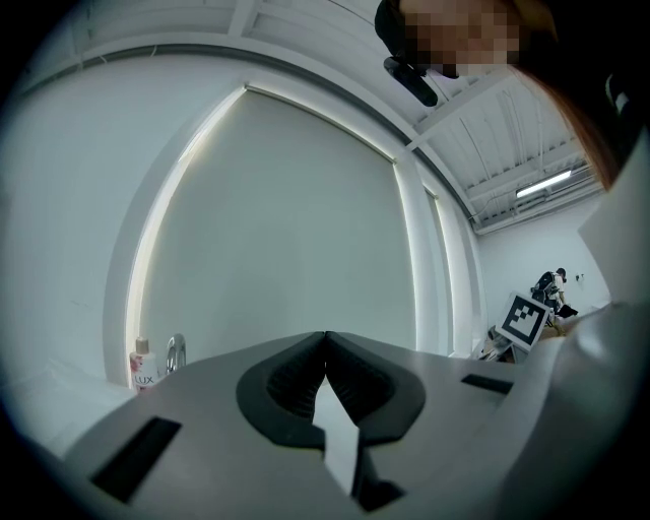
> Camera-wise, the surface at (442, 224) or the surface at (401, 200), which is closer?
The nearer one is the surface at (401, 200).
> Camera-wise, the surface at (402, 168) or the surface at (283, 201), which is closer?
The nearer one is the surface at (283, 201).
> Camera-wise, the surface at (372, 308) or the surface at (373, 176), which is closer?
The nearer one is the surface at (372, 308).
